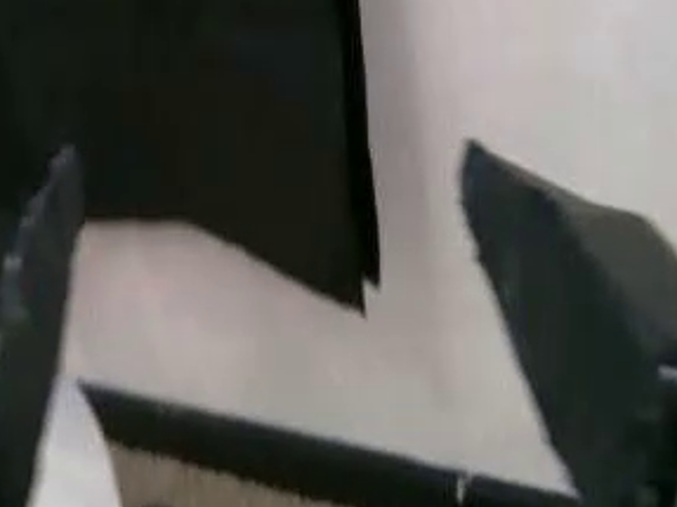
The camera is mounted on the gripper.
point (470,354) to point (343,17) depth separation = 5.9 in.
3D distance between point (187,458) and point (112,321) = 4.6 in.
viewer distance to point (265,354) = 20.9 in.
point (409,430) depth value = 20.8 in.
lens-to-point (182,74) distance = 14.3 in.
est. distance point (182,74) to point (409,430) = 10.0 in.
